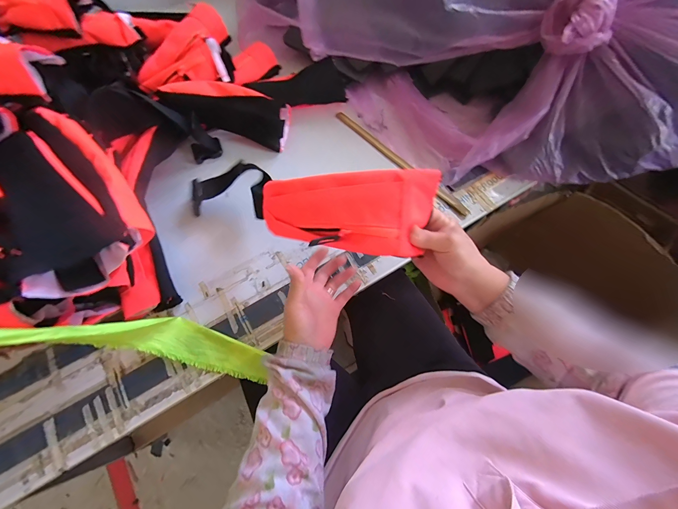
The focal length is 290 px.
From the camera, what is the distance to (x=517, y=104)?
0.535 m

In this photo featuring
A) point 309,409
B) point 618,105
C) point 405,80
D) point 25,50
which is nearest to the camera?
point 309,409

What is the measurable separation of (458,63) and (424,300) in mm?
478

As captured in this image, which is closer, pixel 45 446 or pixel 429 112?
pixel 45 446

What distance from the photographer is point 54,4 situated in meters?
0.472

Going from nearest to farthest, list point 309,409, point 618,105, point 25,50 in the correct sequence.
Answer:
point 309,409, point 25,50, point 618,105

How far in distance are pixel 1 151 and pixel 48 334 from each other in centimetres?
25.2

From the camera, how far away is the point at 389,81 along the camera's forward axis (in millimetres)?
624

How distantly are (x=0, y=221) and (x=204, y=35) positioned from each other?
510 mm

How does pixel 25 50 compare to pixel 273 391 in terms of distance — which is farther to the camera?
pixel 25 50

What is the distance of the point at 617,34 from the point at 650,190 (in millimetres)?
974

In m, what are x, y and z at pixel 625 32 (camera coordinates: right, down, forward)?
(0.428, -0.332, 0.429)

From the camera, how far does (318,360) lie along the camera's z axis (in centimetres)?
36.2

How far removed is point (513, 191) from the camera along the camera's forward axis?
56.2 centimetres

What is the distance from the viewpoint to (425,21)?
48.9 cm

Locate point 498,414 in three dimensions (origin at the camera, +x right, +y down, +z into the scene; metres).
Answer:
(0.146, 0.146, 0.262)

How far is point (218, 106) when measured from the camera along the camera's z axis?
0.531 meters

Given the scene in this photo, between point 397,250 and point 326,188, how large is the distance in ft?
0.377

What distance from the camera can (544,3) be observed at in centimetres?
47.1

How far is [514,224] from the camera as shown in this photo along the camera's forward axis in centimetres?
102.9

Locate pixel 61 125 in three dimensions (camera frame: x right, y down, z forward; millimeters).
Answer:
(-369, -172, 382)

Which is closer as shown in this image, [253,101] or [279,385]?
[279,385]

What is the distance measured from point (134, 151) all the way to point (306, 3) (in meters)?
0.425
